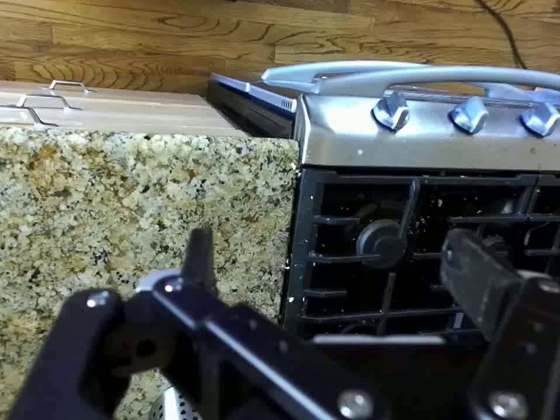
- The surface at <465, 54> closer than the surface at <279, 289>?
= nope
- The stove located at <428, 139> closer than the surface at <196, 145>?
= nope
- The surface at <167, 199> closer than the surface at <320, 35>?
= yep
